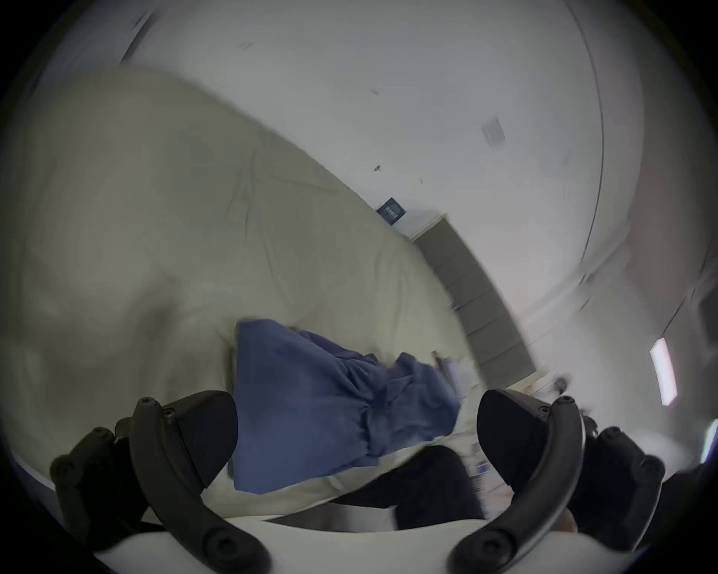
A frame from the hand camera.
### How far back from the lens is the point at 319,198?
The point at 319,198 is at a depth of 22.0 in.

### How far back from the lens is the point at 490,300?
The point at 490,300 is at a depth of 40.9 in.

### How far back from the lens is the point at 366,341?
The point at 366,341 is at a depth of 15.3 in.

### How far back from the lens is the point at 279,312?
The point at 279,312 is at a depth of 9.9 in.

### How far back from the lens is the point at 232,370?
The point at 232,370 is at a depth of 6.5 in.

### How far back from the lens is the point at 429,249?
The point at 429,249 is at a depth of 55.0 in.

